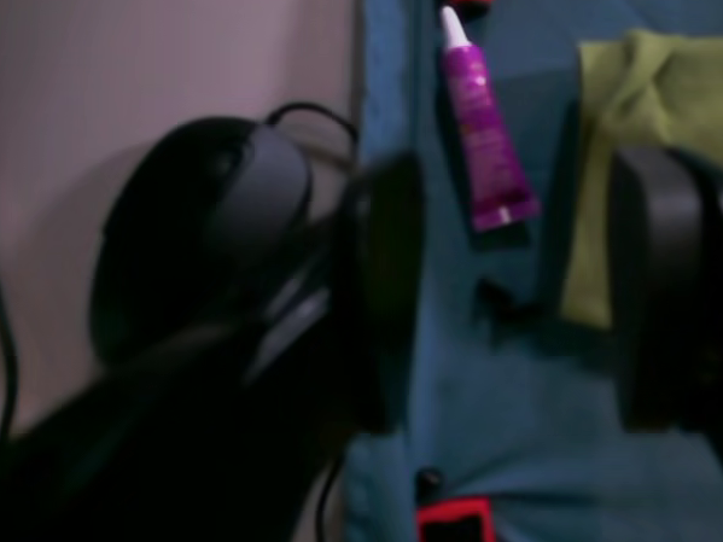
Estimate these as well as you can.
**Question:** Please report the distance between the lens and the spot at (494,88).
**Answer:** 9.9 inches.

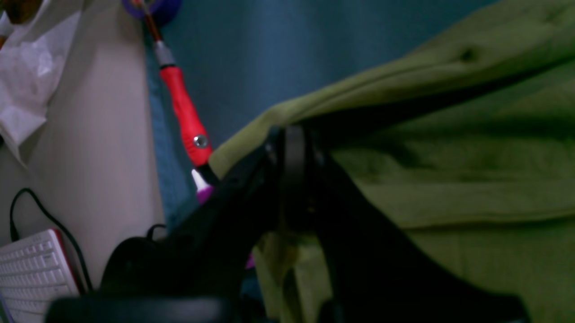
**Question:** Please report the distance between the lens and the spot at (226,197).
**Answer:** 3.0 inches.

